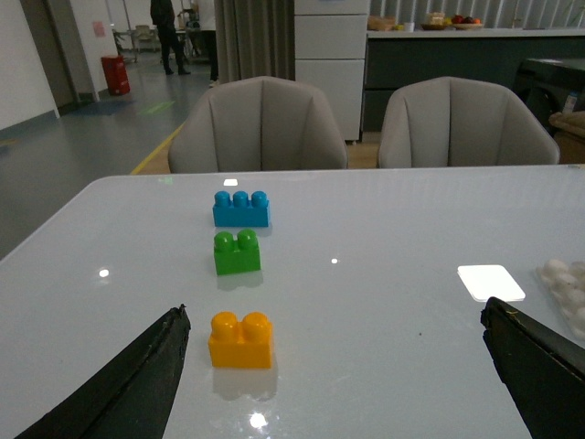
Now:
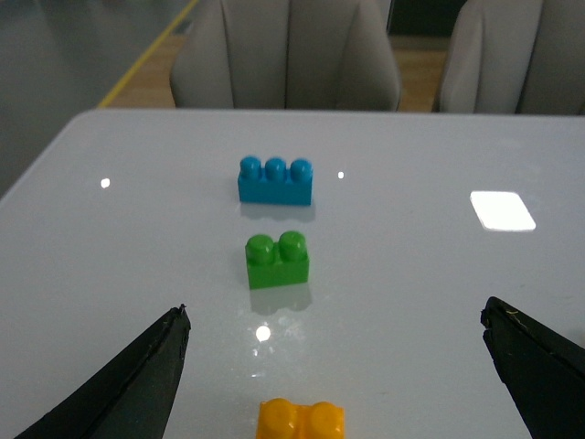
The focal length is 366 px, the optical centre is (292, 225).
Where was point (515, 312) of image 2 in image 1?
on the gripper
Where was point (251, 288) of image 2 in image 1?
[218, 275]
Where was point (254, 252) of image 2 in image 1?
[217, 243]
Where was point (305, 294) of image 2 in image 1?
[258, 278]
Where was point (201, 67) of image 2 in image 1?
[192, 147]
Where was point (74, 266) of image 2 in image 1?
[87, 270]
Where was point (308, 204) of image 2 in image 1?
[266, 226]
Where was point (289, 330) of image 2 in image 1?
[244, 298]
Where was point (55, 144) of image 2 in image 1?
[76, 201]
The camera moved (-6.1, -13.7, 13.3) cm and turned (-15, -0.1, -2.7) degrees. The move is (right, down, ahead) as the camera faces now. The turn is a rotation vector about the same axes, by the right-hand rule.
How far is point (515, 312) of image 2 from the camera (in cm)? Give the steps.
Same point in image 1: it moves with the camera, so can't triangulate
Depth ≈ 9.0 cm
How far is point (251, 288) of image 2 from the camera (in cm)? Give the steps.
Same point in image 1: (218, 275)
Lens distortion: small
With the camera's turn undone = (218, 275) rotated by (15, 0.1, 2.7) degrees = (219, 175)
Shift in y = 175 - 288 = -113 px
Pixels from centre = 175 - 225 = -50 px
Depth = (focal length * move down - pixels from centre * move ahead) / shift = (366 * (-13.7) - (-50) * 13.3) / (-113) = (-5014.2 - (-665)) / (-113) = -4349.2 / (-113) = 38.5 cm
